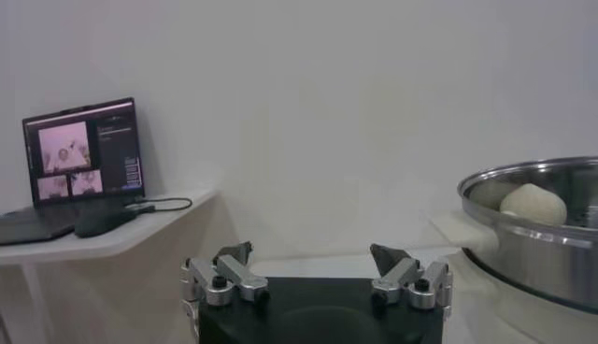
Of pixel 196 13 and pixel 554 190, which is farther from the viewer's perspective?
pixel 196 13

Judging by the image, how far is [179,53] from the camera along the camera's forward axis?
0.763 meters

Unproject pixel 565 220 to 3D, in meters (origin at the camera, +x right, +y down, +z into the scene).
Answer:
(0.375, 0.066, 0.430)

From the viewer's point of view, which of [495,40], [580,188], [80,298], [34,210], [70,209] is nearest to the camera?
[580,188]

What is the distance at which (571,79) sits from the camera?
24.24 inches

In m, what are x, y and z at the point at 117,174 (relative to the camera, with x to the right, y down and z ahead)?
(-0.472, 0.003, 0.786)

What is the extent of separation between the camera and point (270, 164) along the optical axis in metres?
0.756

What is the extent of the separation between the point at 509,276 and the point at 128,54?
2.995ft

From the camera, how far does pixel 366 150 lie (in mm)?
708

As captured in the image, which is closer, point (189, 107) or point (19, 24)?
point (189, 107)

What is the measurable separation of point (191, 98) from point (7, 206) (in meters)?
0.698

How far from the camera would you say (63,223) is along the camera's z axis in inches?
23.33

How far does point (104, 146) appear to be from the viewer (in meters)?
0.791

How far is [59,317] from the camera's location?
95.5cm

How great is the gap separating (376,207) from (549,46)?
1.579 ft

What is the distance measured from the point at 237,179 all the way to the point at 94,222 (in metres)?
0.326

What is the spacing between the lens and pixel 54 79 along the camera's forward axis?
0.841 m

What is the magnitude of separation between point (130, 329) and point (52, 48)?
0.828m

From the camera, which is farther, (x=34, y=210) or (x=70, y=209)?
(x=34, y=210)

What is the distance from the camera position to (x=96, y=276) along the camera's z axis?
0.906 metres

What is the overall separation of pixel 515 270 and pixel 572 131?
517 mm

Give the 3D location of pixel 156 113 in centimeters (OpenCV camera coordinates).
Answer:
(-37.5, -15.5, 79.7)

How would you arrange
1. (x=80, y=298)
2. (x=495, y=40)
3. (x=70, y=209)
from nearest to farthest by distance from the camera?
(x=495, y=40)
(x=70, y=209)
(x=80, y=298)
